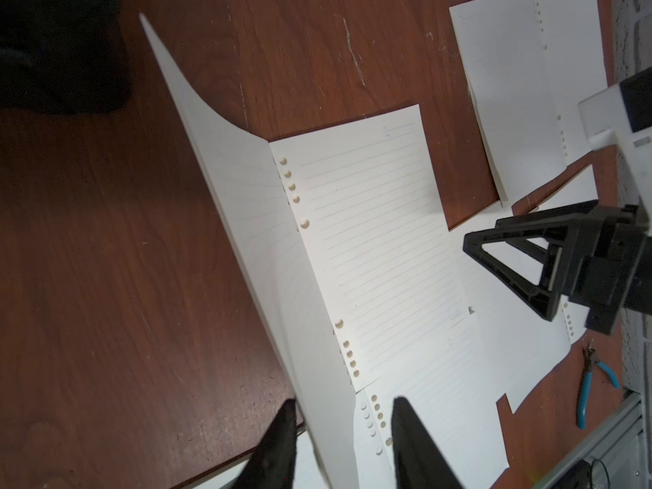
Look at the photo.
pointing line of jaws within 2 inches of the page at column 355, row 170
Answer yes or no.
Yes.
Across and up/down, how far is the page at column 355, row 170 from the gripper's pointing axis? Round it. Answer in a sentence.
In the gripper's own frame, pointing the fingers straight at the page at column 355, row 170 calls for a shift of 1 centimetre right and 4 centimetres up.
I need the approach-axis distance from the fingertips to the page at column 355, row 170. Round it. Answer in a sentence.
Measured along the approach axis, the fingertips are short of the page at column 355, row 170 by 18 centimetres.
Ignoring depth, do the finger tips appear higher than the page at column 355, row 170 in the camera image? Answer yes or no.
No.
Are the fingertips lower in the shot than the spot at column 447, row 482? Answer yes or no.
No.
